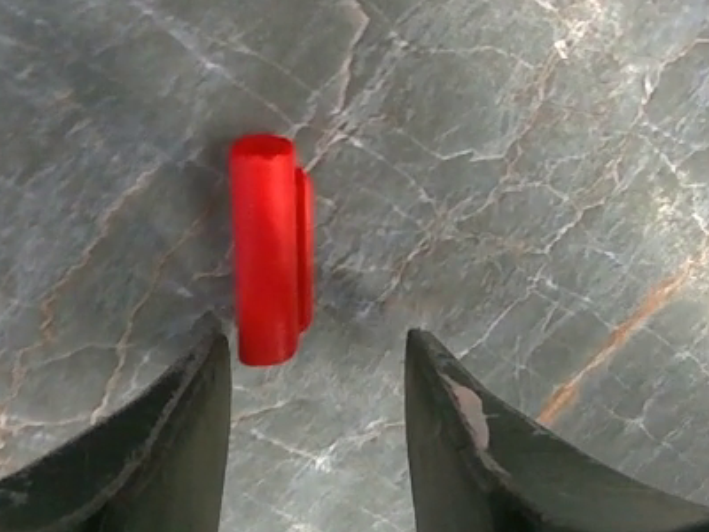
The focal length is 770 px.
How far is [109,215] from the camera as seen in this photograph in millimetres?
131

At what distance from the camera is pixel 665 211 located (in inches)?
6.31

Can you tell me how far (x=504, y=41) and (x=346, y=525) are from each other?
0.117 meters

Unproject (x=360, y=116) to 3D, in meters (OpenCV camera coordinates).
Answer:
(0.001, -0.026, 0.133)

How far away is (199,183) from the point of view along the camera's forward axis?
132 mm

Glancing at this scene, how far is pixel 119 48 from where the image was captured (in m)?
0.118

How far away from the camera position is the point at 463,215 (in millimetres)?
149

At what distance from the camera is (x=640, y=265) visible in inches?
6.52

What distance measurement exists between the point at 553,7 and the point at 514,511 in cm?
9.3

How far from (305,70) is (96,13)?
34 mm

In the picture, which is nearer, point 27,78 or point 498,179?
point 27,78

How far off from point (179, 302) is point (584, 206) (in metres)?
0.082

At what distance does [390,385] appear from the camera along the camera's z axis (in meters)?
0.166

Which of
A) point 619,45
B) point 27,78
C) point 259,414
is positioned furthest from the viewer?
point 259,414

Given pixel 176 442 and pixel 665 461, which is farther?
pixel 665 461

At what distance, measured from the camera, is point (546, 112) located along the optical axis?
14.2 cm

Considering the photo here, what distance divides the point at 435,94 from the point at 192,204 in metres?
0.047

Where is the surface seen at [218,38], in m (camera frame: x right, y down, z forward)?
(-0.022, -0.036, 0.121)

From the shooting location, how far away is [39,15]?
0.113 m

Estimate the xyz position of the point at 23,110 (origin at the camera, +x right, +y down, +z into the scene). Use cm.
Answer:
(-5.3, -2.5, 11.9)

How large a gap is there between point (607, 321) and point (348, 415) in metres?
0.061

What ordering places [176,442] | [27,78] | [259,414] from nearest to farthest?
[176,442] < [27,78] < [259,414]
